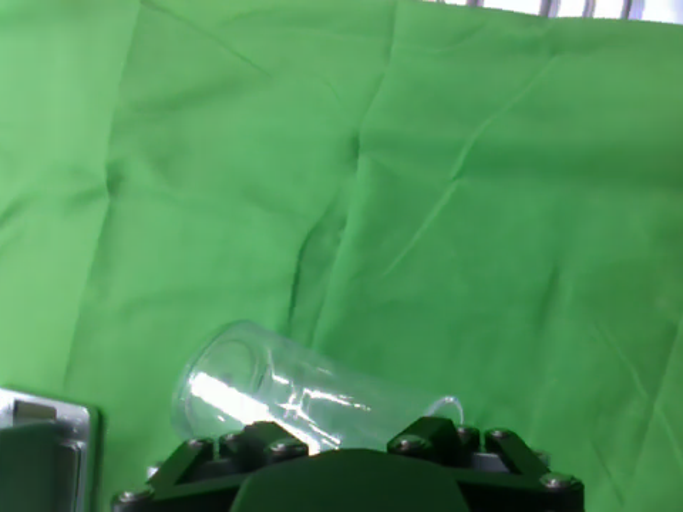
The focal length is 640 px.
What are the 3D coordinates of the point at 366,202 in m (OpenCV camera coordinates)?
(0.014, -0.030, 0.359)

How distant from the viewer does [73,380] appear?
0.452 meters

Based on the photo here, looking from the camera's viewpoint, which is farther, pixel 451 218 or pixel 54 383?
pixel 54 383

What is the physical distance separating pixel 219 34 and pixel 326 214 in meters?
0.139

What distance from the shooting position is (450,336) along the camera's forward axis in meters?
0.334

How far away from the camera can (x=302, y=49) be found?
382 mm

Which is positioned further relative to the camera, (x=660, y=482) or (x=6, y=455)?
(x=6, y=455)

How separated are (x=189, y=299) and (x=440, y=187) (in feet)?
0.580

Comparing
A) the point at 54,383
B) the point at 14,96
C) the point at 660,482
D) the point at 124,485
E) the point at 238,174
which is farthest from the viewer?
the point at 14,96

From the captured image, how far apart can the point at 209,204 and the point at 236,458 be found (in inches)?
11.01

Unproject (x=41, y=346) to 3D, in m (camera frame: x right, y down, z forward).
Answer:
(-0.213, 0.064, 0.467)

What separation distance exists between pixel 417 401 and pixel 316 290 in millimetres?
85

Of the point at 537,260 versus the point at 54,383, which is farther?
the point at 54,383

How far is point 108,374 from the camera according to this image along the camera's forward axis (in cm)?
43.9

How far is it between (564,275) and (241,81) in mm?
225

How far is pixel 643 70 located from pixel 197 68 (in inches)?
10.35

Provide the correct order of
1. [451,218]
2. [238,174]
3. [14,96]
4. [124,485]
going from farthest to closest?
1. [14,96]
2. [124,485]
3. [238,174]
4. [451,218]

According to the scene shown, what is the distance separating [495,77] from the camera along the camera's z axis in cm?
32.9

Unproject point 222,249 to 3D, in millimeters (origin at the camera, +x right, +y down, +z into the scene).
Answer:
(-74, -4, 401)

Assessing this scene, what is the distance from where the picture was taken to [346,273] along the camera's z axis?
0.363 m

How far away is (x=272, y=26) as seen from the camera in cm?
39.1

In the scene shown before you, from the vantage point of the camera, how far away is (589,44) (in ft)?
1.012

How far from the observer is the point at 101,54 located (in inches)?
17.72
